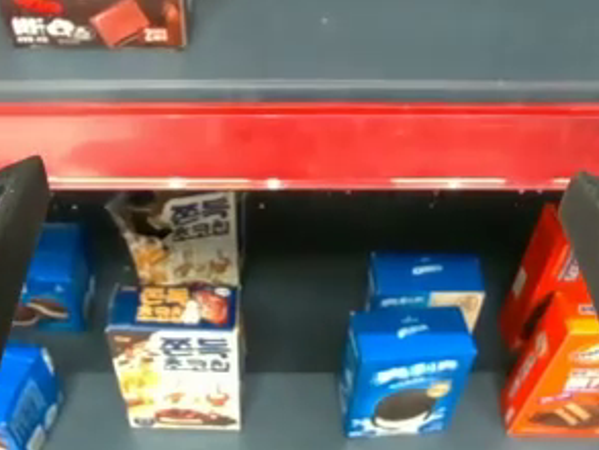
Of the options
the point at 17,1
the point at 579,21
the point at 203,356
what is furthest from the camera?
the point at 203,356

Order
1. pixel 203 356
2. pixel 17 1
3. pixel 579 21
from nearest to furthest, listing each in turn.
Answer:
pixel 17 1, pixel 579 21, pixel 203 356

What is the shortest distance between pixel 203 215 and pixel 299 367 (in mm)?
169

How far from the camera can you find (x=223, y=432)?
0.573 meters

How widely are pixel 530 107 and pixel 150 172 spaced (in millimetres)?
175

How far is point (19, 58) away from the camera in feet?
0.979

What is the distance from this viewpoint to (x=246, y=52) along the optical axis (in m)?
0.329

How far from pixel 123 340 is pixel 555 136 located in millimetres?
327

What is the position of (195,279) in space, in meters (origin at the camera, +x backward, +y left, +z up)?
(-0.633, 0.101, -0.052)

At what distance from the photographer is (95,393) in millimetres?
584

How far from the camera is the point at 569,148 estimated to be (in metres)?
0.316

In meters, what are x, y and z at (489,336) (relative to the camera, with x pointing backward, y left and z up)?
(-0.652, -0.179, -0.106)

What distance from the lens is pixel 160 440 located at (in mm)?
563

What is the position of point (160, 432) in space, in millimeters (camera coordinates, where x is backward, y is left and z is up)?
(-568, 121, -179)

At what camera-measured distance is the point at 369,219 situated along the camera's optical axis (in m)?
0.741

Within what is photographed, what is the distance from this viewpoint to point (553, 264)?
56.6 cm

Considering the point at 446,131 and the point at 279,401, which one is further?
the point at 279,401

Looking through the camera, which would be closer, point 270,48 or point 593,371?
point 270,48

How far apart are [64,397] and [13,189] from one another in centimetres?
52.6

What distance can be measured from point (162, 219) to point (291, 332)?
0.170 metres

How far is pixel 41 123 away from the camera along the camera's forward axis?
28.2 centimetres

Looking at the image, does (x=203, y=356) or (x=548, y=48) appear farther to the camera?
(x=203, y=356)

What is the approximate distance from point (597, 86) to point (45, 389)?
1.526 ft
